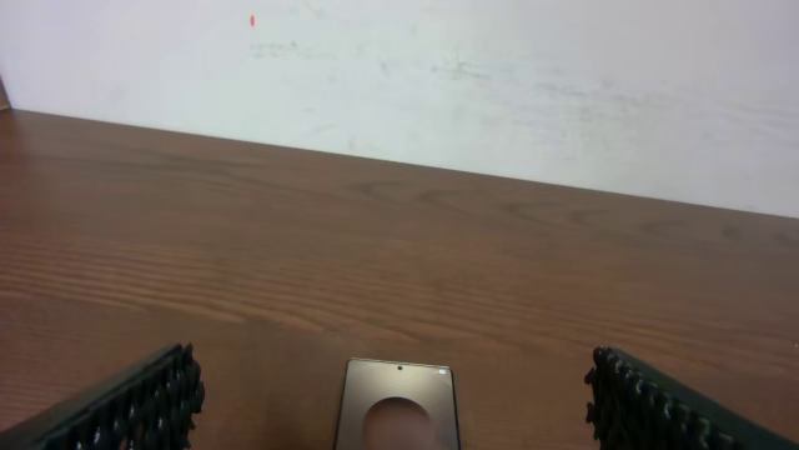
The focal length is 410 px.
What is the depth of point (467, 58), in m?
0.541
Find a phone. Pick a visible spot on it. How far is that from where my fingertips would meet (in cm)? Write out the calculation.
Where the fingertips would meet: at (398, 369), depth ≈ 9.5 cm
Phone: at (397, 414), depth ≈ 26.5 cm
Ahead = object depth - fingertip depth = 26.5 - 9.5 = 17.0 cm
Right of the fingertips ≈ -0.3 cm
Down from the fingertips ≈ 9.0 cm
Total distance = sqrt(ahead^2 + right^2 + down^2) = sqrt(17.0^2 + (-0.3)^2 + 9.0^2) = 19.2 cm
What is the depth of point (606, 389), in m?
0.089
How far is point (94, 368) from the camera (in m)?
0.265
